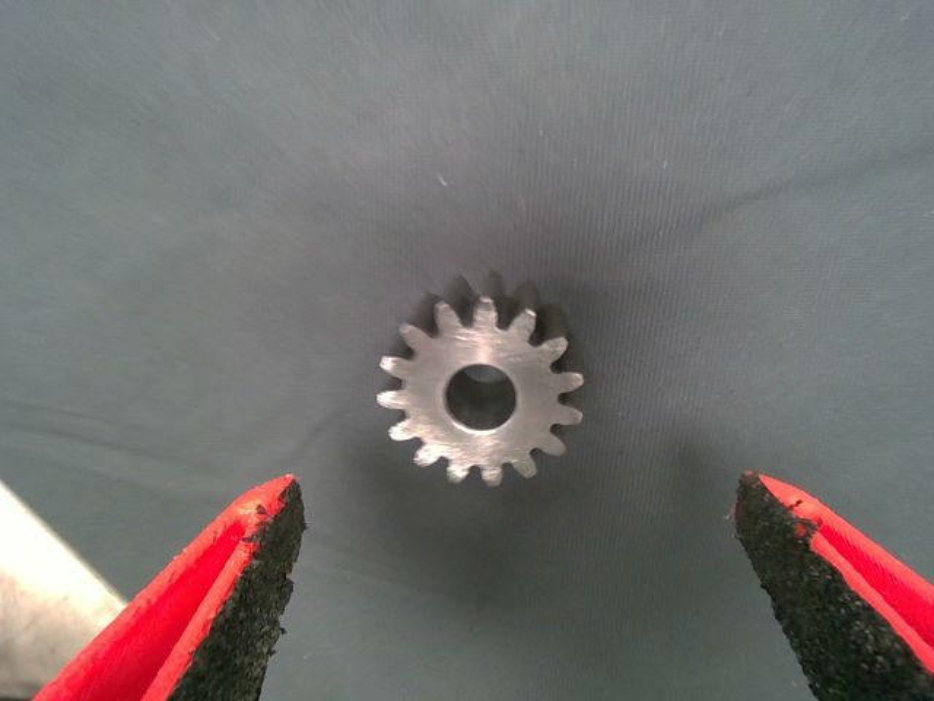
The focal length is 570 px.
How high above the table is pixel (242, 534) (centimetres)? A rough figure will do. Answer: 7
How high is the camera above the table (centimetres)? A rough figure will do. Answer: 13
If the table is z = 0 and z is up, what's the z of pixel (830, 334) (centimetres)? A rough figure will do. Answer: 0
